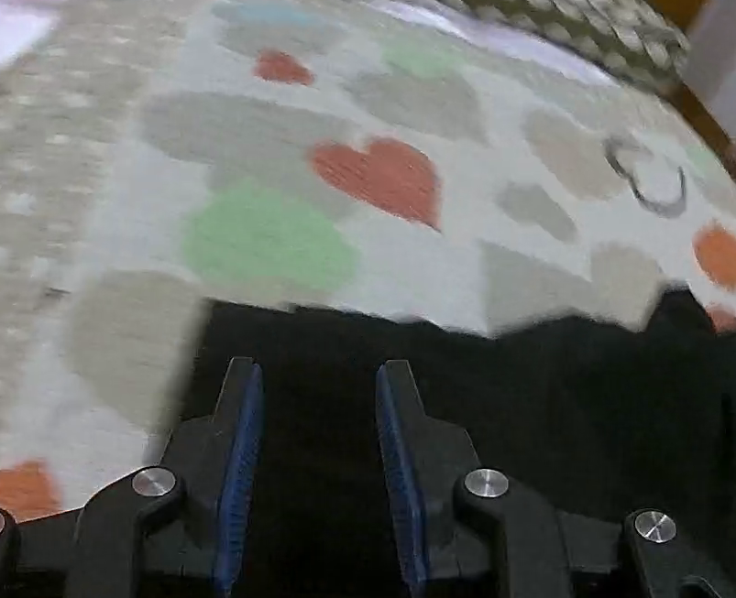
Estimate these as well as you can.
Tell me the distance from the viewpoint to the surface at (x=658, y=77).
It's 28.1 in away.
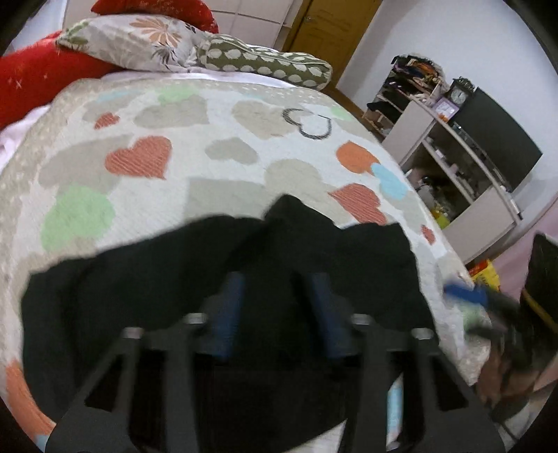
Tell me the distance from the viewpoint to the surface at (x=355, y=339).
It's 2.5 in away.
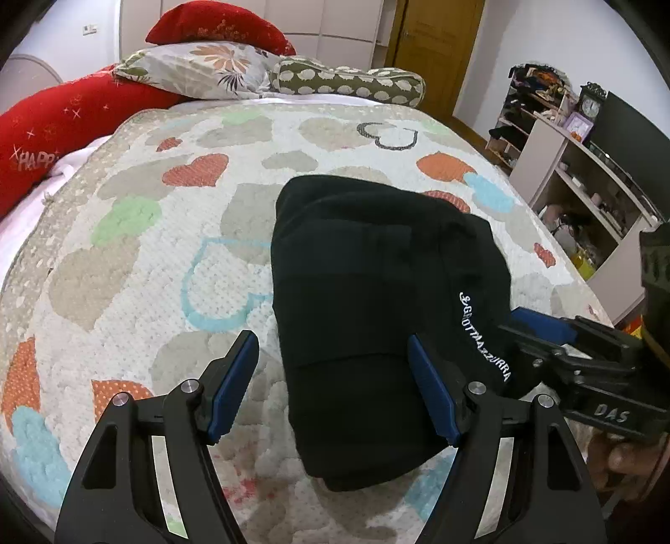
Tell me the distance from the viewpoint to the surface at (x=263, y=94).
It's 20.6 in away.
